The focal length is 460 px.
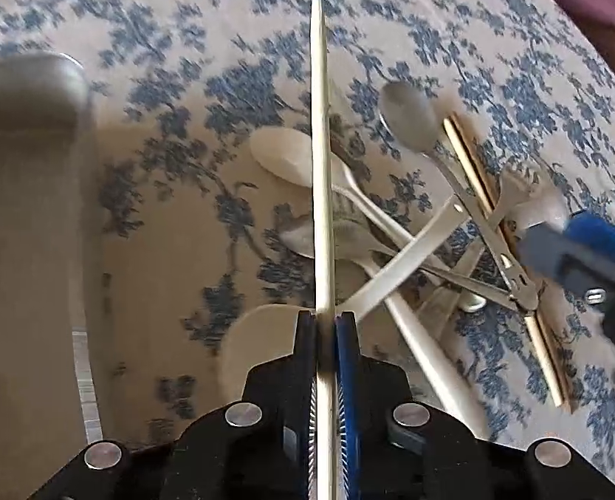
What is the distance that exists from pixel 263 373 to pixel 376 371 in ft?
0.082

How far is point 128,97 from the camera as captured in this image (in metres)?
0.245

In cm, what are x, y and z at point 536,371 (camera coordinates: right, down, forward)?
(12.3, 6.8, 21.8)

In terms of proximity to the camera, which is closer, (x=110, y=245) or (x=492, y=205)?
(x=110, y=245)

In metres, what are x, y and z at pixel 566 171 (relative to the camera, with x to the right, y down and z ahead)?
(0.195, -0.056, 0.299)

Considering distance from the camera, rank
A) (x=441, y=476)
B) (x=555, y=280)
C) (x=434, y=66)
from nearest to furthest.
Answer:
1. (x=441, y=476)
2. (x=555, y=280)
3. (x=434, y=66)

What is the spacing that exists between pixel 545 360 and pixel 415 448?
182 mm

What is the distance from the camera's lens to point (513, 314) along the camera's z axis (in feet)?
0.762

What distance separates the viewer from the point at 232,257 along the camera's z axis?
214mm

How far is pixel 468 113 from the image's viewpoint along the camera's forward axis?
0.993 ft

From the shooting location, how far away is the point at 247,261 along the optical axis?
21.5 cm

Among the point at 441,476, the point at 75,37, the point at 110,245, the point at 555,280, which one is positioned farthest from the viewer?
the point at 75,37

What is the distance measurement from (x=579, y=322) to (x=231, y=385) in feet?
0.669

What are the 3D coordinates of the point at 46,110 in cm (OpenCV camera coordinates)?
(-13.8, -7.0, 20.3)

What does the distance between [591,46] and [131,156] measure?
0.516 metres

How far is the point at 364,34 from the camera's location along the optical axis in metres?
0.320

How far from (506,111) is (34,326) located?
33.9 cm

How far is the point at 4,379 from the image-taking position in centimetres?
16.2

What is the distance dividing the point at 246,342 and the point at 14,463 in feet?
0.396

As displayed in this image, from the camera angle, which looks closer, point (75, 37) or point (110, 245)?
point (110, 245)

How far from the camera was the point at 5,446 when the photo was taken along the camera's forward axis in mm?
149

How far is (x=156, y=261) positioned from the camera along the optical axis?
20.5cm
